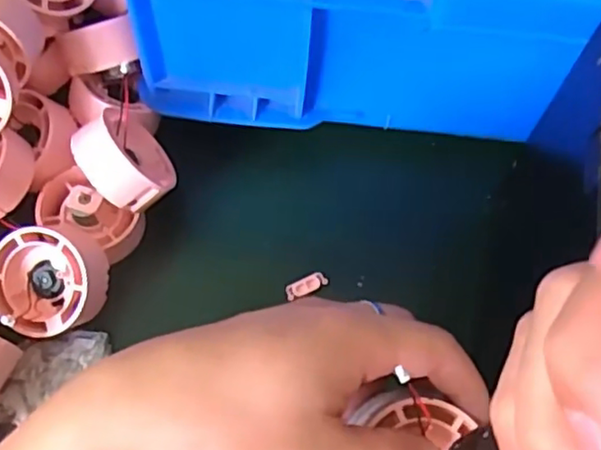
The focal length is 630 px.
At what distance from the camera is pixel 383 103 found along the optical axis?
1.195 feet

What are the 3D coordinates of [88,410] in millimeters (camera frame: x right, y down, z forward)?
(-66, 58, 197)

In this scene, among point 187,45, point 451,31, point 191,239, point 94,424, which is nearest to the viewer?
point 94,424

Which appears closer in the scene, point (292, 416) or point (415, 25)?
point (292, 416)

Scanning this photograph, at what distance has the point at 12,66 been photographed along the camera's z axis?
315 millimetres

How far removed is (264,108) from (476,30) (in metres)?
0.126

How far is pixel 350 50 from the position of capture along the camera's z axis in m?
0.332

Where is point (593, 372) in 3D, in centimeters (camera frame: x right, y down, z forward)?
(4.8, 2.4, 10.4)

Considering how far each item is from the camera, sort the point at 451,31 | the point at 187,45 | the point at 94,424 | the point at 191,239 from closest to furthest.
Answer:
the point at 94,424 < the point at 451,31 < the point at 187,45 < the point at 191,239

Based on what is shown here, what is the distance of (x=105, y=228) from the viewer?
13.72 inches

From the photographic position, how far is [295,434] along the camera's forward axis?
0.652 feet

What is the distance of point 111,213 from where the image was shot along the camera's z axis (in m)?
0.351

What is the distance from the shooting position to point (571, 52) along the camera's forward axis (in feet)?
0.954

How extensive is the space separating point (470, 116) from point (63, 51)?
0.757 ft

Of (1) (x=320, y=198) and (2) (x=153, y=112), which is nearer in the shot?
(2) (x=153, y=112)

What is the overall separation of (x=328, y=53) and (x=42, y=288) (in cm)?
19.2

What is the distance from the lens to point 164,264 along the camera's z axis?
37.5 centimetres

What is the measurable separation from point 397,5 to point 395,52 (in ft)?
0.113

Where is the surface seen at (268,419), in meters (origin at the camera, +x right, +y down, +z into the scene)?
(-0.010, 0.060, 0.195)

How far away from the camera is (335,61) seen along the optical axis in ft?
1.116

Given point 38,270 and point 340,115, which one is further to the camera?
point 340,115

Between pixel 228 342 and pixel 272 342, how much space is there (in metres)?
0.015
